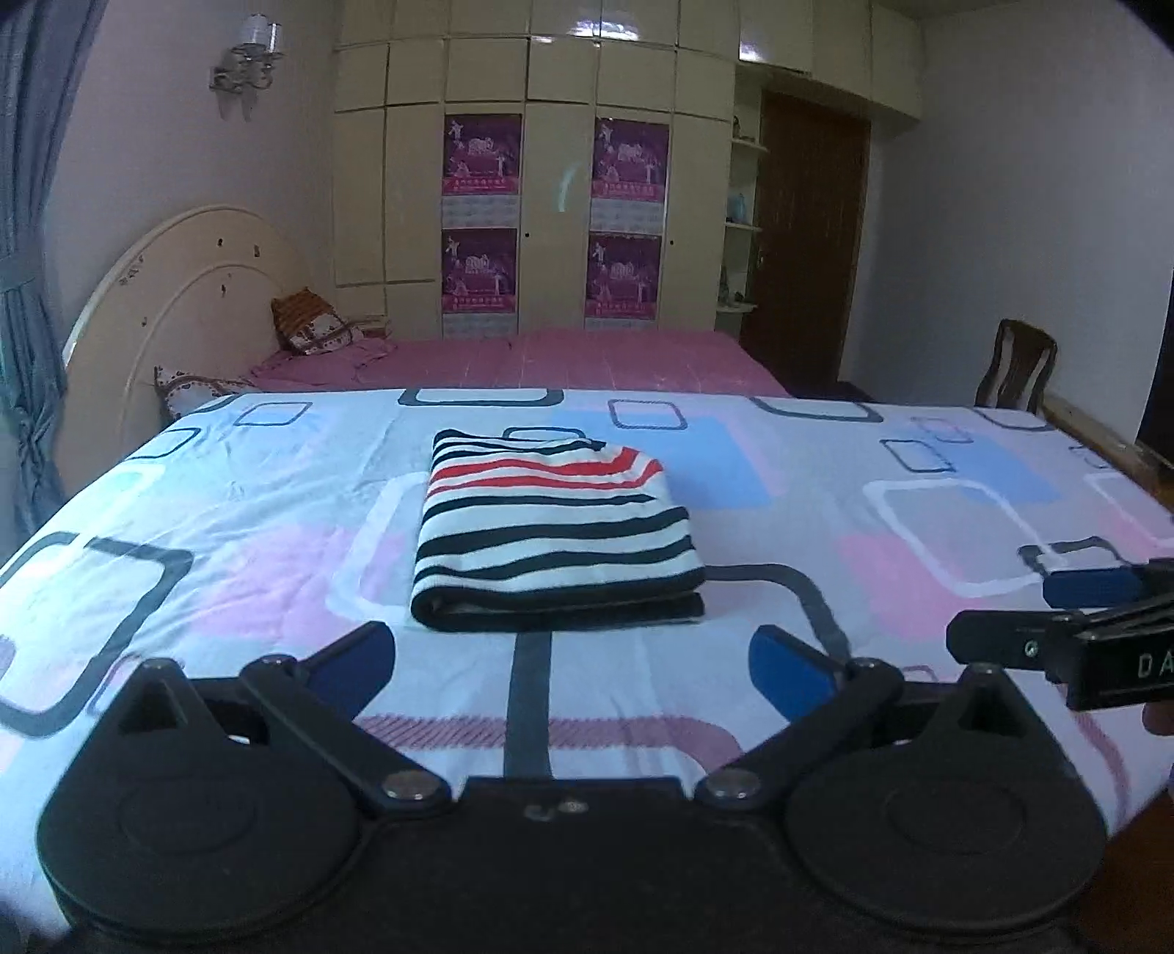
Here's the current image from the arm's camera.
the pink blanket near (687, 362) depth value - 186.6 centimetres
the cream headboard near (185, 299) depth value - 117.6 centimetres
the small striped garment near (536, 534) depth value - 41.8 centimetres
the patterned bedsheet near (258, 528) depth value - 46.5 centimetres
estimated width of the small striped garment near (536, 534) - 21.4 centimetres
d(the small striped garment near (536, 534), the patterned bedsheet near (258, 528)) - 28.0 centimetres
